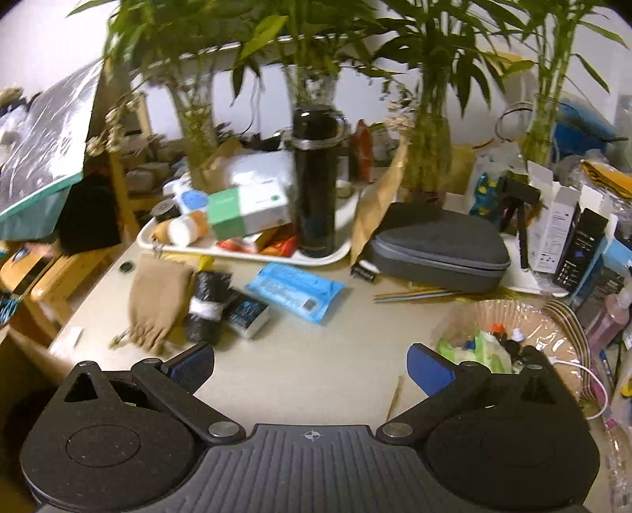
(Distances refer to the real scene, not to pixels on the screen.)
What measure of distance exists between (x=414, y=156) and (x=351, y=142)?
36.0cm

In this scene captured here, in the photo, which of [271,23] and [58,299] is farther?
[58,299]

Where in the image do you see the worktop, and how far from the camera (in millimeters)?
(316, 363), 351 millimeters

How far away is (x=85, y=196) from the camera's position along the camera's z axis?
1.882 ft

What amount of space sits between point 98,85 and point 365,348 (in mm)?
874

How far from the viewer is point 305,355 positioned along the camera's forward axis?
0.360m

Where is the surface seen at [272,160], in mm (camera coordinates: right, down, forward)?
(-85, -242, 590)

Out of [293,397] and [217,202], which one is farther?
[217,202]

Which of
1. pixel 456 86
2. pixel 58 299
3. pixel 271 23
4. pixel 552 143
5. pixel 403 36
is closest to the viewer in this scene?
pixel 271 23

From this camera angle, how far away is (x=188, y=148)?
568 millimetres

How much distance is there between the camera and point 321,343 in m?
0.373

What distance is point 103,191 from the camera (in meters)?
0.641

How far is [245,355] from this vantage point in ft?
1.186

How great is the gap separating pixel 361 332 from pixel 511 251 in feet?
1.180

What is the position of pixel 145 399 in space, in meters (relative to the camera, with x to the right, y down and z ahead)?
(-0.051, 0.038, 0.075)

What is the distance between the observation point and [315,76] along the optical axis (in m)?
0.403

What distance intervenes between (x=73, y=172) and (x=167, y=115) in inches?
28.46

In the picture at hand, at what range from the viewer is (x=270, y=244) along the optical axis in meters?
0.505
